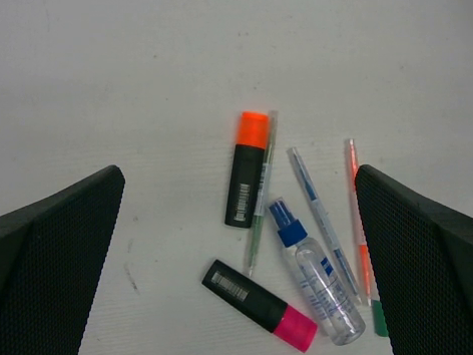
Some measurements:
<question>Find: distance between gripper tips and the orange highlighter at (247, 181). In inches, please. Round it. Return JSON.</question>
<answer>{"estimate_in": 8}</answer>
